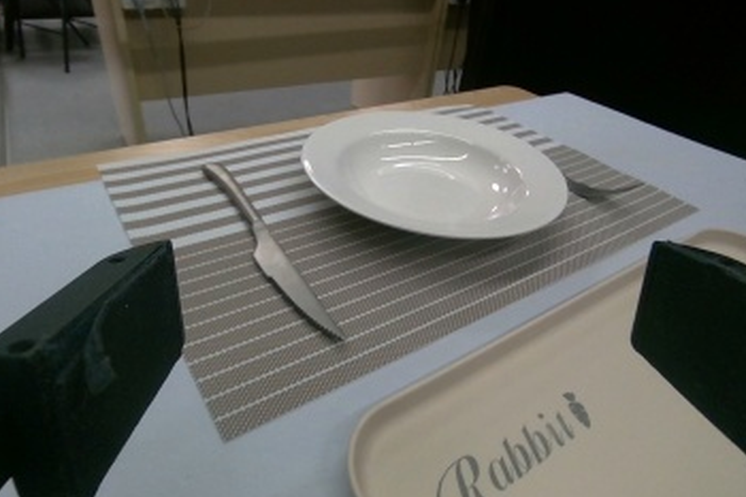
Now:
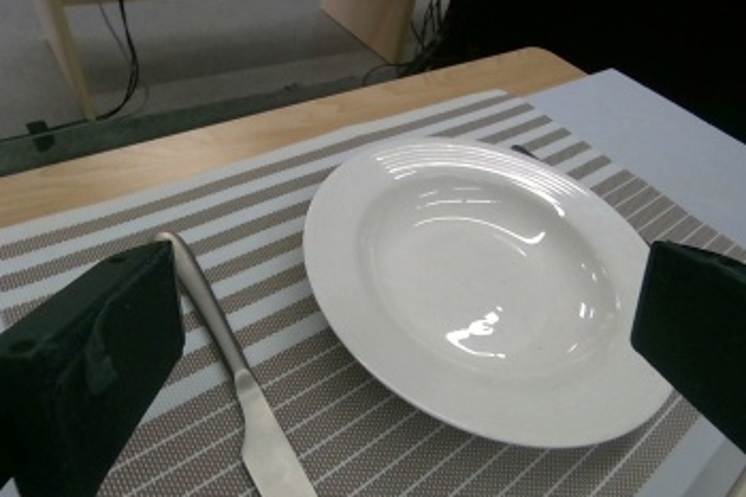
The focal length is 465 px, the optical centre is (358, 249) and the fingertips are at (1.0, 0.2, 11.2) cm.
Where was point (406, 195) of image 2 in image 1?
[372, 142]
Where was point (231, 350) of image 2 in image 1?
[253, 216]
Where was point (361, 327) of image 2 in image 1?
[343, 194]
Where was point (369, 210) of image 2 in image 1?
[346, 149]
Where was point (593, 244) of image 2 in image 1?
[500, 154]
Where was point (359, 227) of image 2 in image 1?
[340, 155]
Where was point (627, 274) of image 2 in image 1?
[528, 165]
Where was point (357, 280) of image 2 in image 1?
[335, 175]
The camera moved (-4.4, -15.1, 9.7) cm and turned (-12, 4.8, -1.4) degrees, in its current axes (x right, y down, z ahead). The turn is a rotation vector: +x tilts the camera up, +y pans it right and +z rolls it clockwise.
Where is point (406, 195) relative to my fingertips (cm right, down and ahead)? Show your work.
Match in image 1: (372, 142)
Lens distortion: small
With the camera's turn undone = (372, 142) rotated by (12, -4.8, 1.4) degrees = (337, 32)
Parallax in y = 32 - 195 = -163 px
Pixels from centre = 32 - 249 = -217 px
Depth = (focal length * move down - pixels from centre * move ahead) / parallax = (465 * (-15.1) - (-217) * 9.7) / (-163) = (-7021.5 - (-2104.9)) / (-163) = -4916.6 / (-163) = 30.2 cm
Right of the camera = (x - centre x) * depth / focal length = (406 - 358) * 30.2 / 465 = 3.1 cm
Down from the camera = (y - centre y) * depth / focal length = (195 - 249) * 30.2 / 465 = -3.5 cm
From the fingertips = (right, down, depth) - fingertips = (3.1, -3.5, 30.2) - (1.0, 0.2, 11.2) = (2.1, -3.7, 19.0) cm
Between the fingers? no
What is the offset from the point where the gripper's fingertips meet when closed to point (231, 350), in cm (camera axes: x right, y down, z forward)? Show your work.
Match in image 1: (253, 216)
Lens distortion: small
With the camera's turn undone = (253, 216) rotated by (12, -4.8, 1.4) degrees = (208, 110)
Parallax in y = 110 - 350 = -240 px
Pixels from centre = 110 - 249 = -139 px
Depth = (focal length * move down - pixels from centre * move ahead) / parallax = (465 * (-15.1) - (-139) * 9.7) / (-240) = (-7021.5 - (-1348.3)) / (-240) = -5673.2 / (-240) = 23.6 cm
Right of the camera = (x - centre x) * depth / focal length = (231 - 358) * 23.6 / 465 = -6.4 cm
Down from the camera = (y - centre y) * depth / focal length = (350 - 249) * 23.6 / 465 = 5.1 cm
From the fingertips = (right, down, depth) - fingertips = (-6.4, 5.1, 23.6) - (1.0, 0.2, 11.2) = (-7.4, 4.9, 12.4) cm
Between the fingers? no
